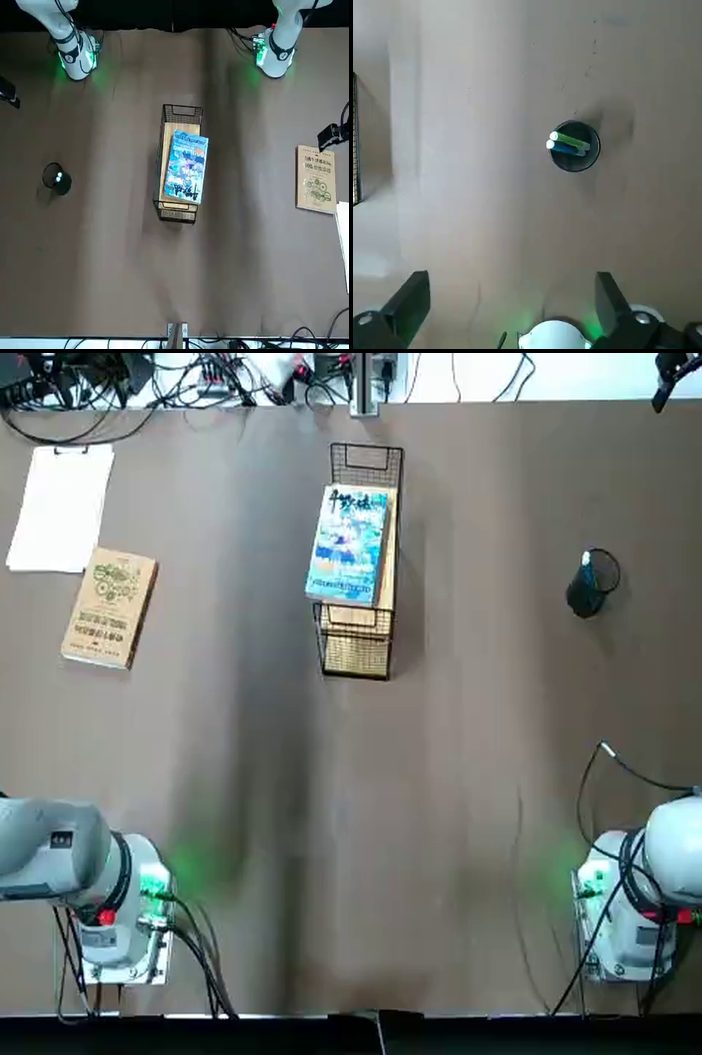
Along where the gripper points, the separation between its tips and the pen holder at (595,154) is 38 cm.
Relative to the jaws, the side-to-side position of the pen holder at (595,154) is 13 cm to the right.
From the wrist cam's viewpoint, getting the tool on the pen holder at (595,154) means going up.
